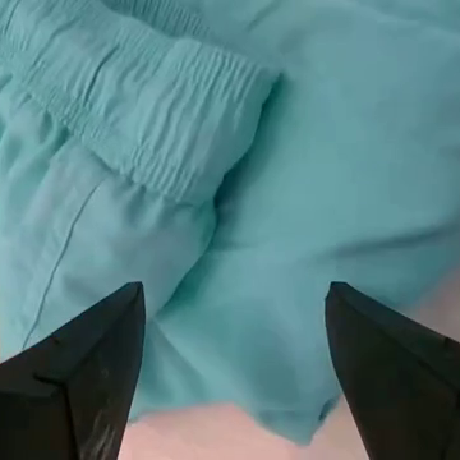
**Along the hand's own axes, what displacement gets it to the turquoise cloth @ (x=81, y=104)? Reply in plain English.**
5.1 cm to the left, 4.7 cm up and 5.4 cm forward from the fingertips.

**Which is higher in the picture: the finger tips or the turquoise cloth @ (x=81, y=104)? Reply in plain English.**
In the picture, the turquoise cloth @ (x=81, y=104) appears higher than the finger tips.

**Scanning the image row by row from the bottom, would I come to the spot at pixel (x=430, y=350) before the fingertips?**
Yes.

